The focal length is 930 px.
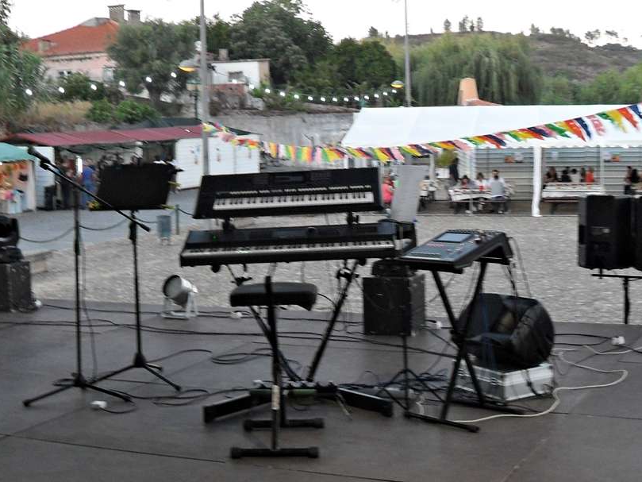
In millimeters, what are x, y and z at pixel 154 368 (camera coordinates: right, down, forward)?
(-1119, 858, 6212)

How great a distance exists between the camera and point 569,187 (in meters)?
23.7

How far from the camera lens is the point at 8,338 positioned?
7.69 metres

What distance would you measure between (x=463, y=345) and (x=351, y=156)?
1556 centimetres

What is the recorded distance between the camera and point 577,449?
4.53 metres

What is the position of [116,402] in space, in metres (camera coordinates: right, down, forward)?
(-1.25, 0.98, 5.64)

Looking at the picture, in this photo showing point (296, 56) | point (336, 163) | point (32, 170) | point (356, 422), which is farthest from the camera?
point (296, 56)

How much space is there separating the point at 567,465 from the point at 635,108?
9.02 m

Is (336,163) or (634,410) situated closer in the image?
(634,410)

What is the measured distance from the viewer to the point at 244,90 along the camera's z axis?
166ft

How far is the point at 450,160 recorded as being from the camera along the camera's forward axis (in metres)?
32.3

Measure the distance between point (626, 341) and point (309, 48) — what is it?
71595 millimetres

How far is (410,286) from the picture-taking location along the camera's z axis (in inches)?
294

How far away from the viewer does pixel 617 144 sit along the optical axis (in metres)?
22.3

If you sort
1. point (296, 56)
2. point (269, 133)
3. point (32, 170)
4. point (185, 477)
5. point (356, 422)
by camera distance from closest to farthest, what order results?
point (185, 477), point (356, 422), point (32, 170), point (269, 133), point (296, 56)

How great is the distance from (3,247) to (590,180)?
1839 centimetres

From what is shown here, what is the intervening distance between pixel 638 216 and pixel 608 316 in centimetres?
213

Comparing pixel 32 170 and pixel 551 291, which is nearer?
pixel 551 291

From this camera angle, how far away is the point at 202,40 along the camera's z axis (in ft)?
65.3

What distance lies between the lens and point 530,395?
215 inches

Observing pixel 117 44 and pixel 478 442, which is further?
pixel 117 44

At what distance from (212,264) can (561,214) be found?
18.6m

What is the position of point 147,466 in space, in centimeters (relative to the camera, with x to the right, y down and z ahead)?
(-84, 108, 445)
